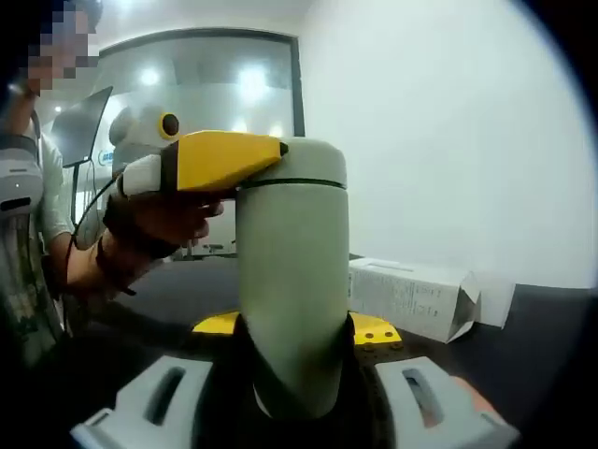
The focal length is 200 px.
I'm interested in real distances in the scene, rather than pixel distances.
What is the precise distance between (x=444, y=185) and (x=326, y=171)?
17.26 inches

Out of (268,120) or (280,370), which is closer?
(280,370)

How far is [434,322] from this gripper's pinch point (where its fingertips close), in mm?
142

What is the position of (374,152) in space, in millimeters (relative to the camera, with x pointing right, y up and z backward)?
(251, 233, -579)

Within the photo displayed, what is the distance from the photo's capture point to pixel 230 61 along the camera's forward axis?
0.92 m

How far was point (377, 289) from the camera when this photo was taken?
22.0cm

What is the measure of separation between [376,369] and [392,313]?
0.18m

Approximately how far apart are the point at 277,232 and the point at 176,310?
28.2cm

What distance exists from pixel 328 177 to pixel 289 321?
0.06m

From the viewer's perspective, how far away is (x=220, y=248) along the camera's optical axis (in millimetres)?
950

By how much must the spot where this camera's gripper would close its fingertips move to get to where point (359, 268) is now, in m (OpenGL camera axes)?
(0.071, -0.005, -0.121)

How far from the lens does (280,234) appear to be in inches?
2.99

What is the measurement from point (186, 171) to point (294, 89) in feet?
4.31

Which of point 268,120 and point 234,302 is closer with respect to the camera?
point 234,302

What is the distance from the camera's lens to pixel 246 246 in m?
0.08

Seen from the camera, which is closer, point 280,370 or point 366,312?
point 280,370

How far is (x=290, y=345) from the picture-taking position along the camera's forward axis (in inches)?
3.03

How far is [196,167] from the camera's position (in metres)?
0.07

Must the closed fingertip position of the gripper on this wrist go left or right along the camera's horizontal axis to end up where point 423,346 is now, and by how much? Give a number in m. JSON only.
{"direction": "right", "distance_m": 0.118}

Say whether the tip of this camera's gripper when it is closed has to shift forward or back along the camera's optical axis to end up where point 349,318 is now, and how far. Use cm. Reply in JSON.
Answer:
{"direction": "back", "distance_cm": 3.1}

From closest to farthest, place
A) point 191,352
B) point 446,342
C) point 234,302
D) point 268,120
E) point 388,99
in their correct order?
1. point 191,352
2. point 446,342
3. point 234,302
4. point 388,99
5. point 268,120

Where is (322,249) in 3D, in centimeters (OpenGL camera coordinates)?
(1.0, -1.0, -7.9)

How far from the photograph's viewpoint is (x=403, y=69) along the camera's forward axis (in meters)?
0.39

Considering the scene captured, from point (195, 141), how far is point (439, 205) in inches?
19.29

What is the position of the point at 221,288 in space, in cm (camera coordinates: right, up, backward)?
(-15.5, -13.4, -37.1)

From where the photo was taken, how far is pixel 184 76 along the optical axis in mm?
815

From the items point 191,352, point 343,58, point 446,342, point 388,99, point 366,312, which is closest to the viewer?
point 191,352
